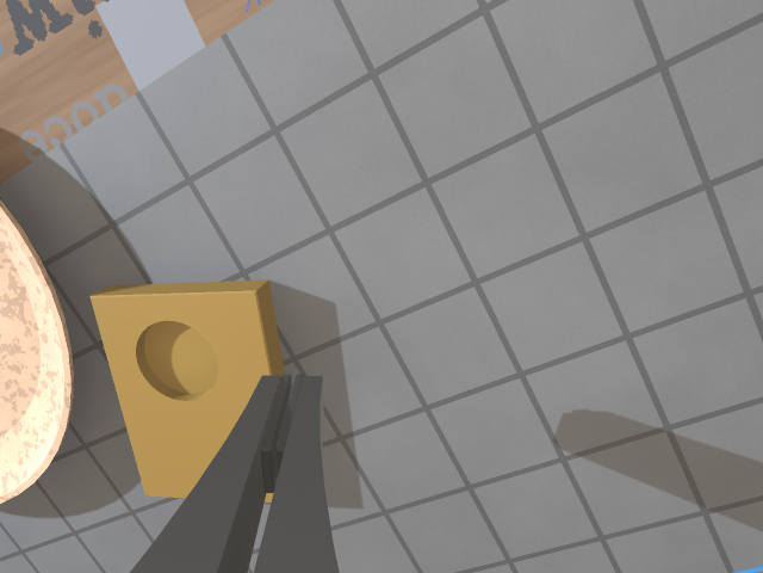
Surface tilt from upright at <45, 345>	71°
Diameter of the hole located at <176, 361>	1 inch
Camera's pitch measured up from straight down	23°
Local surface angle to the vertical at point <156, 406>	90°
